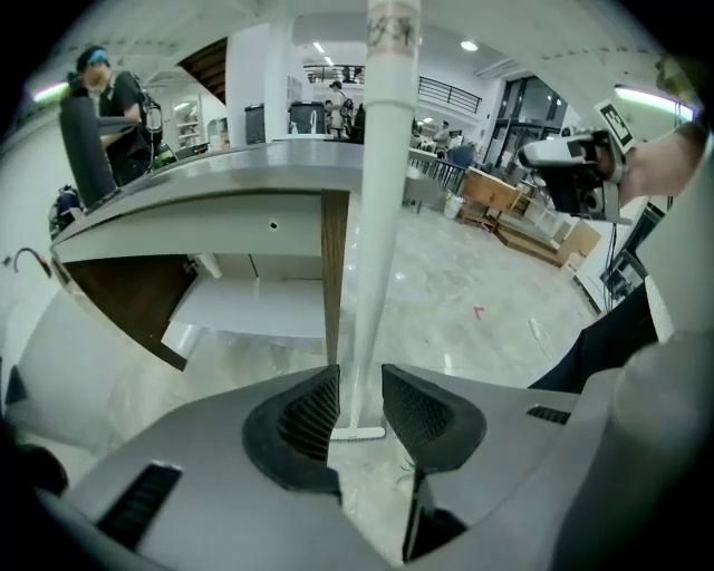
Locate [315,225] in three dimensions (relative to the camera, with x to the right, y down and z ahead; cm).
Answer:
(-3.2, -4.4, 11.9)

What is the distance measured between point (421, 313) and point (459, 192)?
2.338 metres

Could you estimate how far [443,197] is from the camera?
2.296 metres

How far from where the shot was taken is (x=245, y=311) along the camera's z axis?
0.600 m

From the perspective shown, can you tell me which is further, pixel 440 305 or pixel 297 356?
pixel 440 305

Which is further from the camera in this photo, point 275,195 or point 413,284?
point 413,284

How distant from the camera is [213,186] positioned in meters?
0.074

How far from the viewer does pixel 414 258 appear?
1.364 m

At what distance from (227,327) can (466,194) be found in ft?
9.433

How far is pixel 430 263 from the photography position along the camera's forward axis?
1.338 meters

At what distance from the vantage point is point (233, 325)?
550mm

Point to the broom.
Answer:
[374, 224]

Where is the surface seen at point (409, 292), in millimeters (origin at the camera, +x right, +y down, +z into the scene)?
(339, 50, 1084)

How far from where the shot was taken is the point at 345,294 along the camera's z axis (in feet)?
3.290

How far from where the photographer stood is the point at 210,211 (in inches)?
3.81

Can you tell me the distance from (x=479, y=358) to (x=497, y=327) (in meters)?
0.340

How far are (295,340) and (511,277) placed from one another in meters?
2.044

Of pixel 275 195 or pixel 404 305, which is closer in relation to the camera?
pixel 275 195
